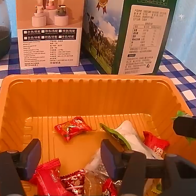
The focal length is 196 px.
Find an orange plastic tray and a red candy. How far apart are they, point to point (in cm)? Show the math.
Orange plastic tray: pixel (85, 92), depth ≈ 29.5 cm
Red candy: pixel (73, 127), depth ≈ 27.9 cm
Offset across the image ≈ 5.4 cm
Depth offset = 29.5 − 27.9 = 1.6 cm
Distance = √(offset across the image² + depth offset²) = √(5.4² + 1.6²) = 5.6 cm
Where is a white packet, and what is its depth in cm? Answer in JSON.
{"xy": [129, 133], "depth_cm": 26.2}
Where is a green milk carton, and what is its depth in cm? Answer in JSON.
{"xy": [127, 26], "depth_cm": 31.7}
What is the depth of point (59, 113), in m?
0.310
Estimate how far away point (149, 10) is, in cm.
30.7
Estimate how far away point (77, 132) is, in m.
0.280
